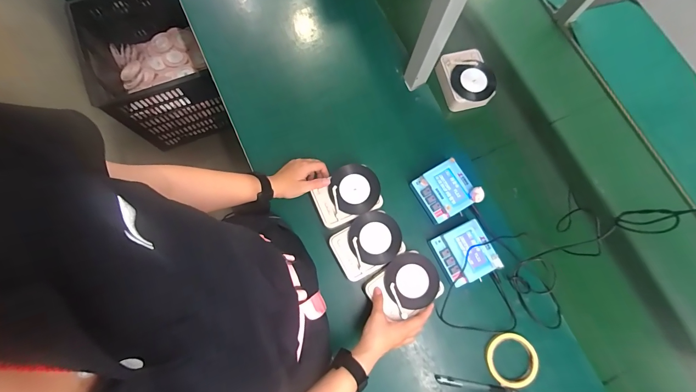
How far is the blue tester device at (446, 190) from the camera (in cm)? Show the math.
Endpoints: (422, 205), (466, 176)
Physical size ≈ 10.8 cm
Size in the image = √((466 - 422)² + (205 - 176)²) = 53 px
Focal length ≈ 300 px
Depth = focal length · physical size / size in the image = 300 · 10.8 / 53 = 61.1 cm
